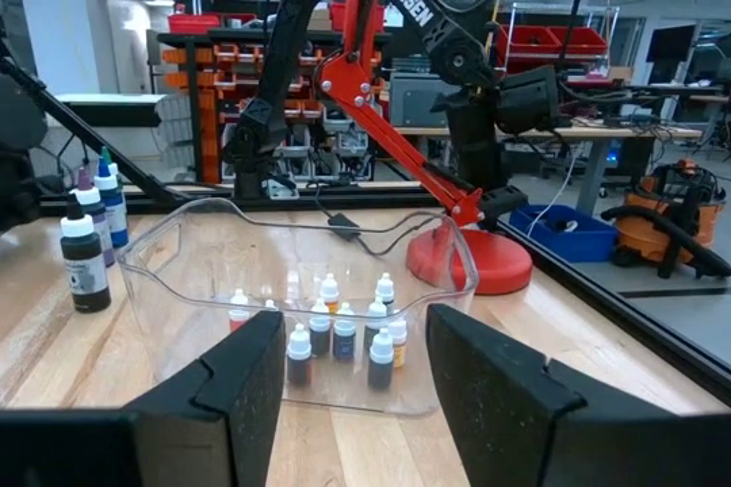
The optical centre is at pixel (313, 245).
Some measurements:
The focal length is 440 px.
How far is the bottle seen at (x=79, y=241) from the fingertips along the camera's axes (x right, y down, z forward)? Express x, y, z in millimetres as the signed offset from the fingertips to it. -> -237, -23, 308
